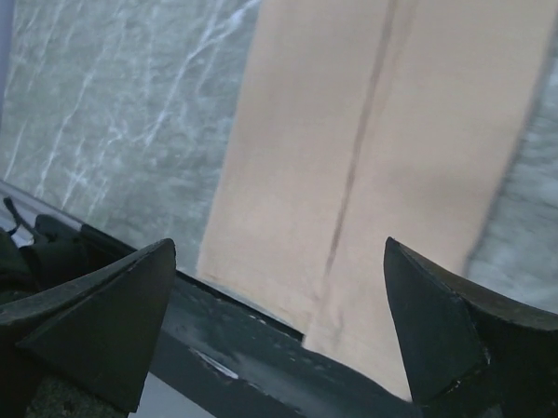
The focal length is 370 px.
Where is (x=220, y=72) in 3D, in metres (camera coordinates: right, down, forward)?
(-0.057, -0.134, 0.358)

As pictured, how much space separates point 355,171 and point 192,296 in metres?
0.213

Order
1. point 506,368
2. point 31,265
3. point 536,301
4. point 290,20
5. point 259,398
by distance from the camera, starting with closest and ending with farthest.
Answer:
1. point 506,368
2. point 536,301
3. point 290,20
4. point 259,398
5. point 31,265

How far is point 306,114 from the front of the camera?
31.7 cm

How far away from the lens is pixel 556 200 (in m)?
0.234

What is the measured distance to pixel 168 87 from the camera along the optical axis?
1.285 ft

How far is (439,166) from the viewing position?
0.267 meters

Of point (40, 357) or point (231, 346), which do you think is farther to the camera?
point (231, 346)

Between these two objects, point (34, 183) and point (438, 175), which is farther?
point (34, 183)

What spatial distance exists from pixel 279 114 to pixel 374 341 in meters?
0.210

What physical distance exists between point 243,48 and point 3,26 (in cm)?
45.2

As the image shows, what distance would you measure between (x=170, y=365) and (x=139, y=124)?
10.50 inches

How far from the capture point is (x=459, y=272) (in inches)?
10.38

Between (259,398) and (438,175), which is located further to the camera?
(259,398)

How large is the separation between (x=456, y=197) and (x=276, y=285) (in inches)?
6.72

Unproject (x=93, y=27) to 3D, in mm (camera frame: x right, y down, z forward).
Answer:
(-225, -221, 446)

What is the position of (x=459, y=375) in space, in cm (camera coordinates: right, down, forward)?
(4.1, 3.8, 8.1)

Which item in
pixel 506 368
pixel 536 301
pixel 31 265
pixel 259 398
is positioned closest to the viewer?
pixel 506 368

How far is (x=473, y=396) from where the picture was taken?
0.247ft

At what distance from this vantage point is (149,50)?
1.320ft

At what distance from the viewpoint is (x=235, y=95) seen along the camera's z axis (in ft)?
1.152

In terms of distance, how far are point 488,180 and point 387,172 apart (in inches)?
2.79

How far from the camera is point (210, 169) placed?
0.369 meters
